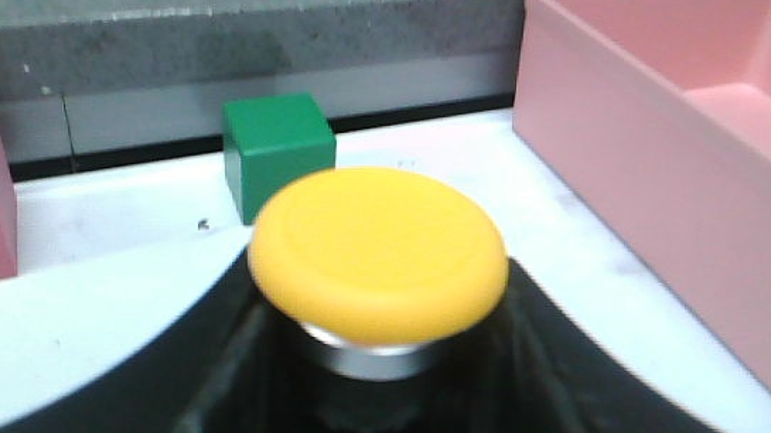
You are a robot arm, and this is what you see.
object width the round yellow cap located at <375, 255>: 3.8 cm
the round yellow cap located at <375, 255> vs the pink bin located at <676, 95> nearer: the round yellow cap
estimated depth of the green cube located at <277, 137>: 34.2 cm
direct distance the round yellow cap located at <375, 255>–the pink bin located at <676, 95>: 25.1 cm
